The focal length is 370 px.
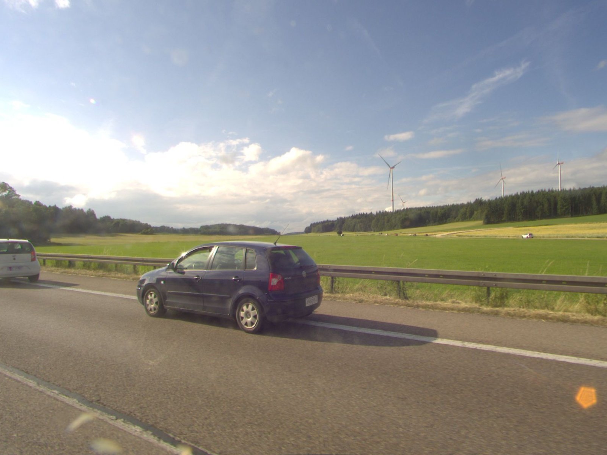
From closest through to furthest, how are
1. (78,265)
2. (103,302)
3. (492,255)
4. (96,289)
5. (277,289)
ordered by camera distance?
(277,289), (103,302), (96,289), (78,265), (492,255)

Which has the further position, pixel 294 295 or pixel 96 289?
pixel 96 289

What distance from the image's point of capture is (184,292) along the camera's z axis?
22.0 ft

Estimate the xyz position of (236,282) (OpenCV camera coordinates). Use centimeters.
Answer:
(-108, 87, 609)

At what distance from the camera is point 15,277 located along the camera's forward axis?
14550mm

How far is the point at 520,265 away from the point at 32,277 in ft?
132

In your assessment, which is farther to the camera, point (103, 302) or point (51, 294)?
point (51, 294)

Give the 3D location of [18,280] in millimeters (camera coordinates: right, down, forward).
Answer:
(-10178, 1819, 13739)

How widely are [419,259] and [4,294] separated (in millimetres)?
47021

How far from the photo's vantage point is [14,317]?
725cm

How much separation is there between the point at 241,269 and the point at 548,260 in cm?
4799

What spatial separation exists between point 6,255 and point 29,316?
700 cm

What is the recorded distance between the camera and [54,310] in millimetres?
7826

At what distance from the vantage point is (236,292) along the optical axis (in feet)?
19.9

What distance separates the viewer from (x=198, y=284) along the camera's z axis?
21.2ft

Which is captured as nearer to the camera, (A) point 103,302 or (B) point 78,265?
(A) point 103,302

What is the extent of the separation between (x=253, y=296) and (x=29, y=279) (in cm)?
1196

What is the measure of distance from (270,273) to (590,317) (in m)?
5.84

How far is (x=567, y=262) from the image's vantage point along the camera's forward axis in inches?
1578

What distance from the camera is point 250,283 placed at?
19.4ft

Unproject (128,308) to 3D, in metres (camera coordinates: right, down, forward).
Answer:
(-3.74, 1.67, 8.14)

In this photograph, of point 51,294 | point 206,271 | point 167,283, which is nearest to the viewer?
point 206,271

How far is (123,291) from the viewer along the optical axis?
10717 mm
